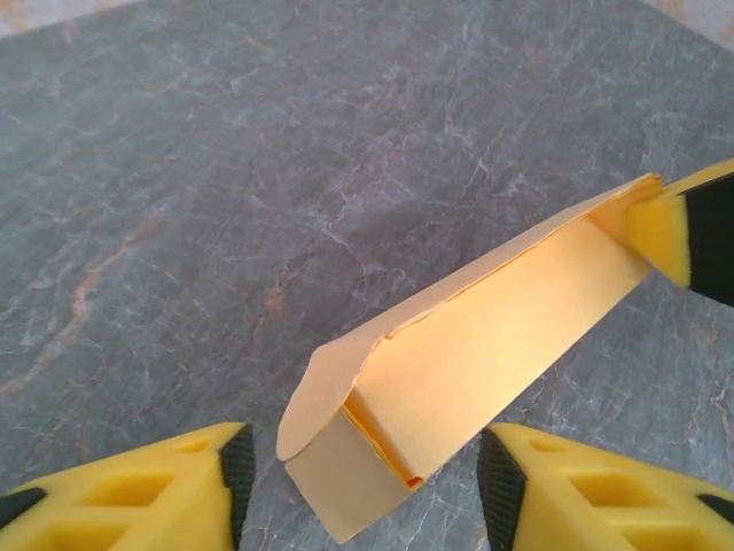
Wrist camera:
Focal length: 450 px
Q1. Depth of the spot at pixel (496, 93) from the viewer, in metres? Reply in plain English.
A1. Somewhere near 0.405 m.

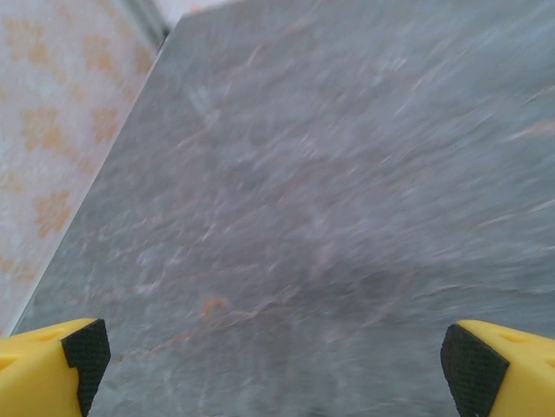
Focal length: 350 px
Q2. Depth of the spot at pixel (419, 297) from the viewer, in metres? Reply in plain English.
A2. Somewhere near 0.186 m.

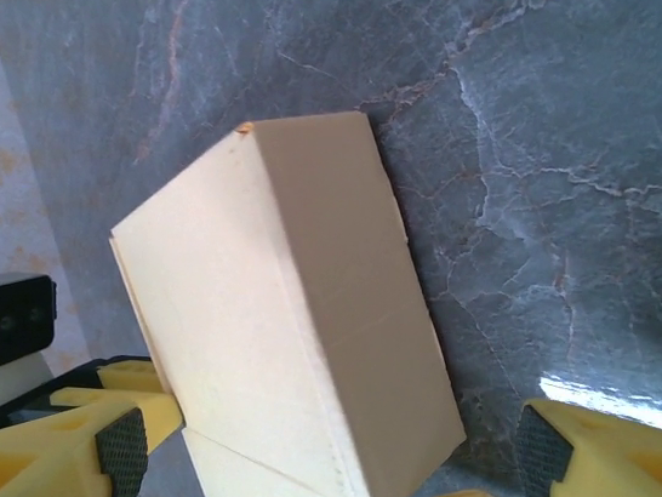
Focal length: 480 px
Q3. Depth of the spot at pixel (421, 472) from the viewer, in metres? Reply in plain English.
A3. Somewhere near 0.128 m.

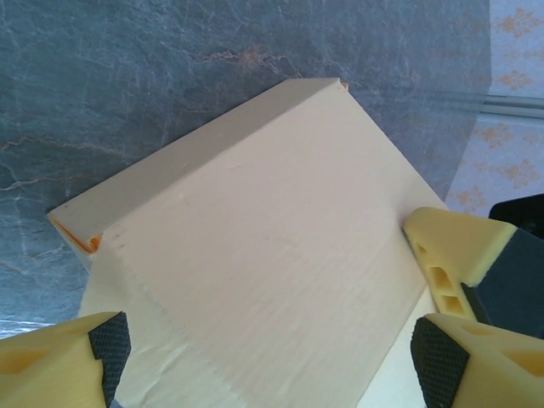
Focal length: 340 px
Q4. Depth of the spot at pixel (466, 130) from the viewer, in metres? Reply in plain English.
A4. Somewhere near 0.596 m.

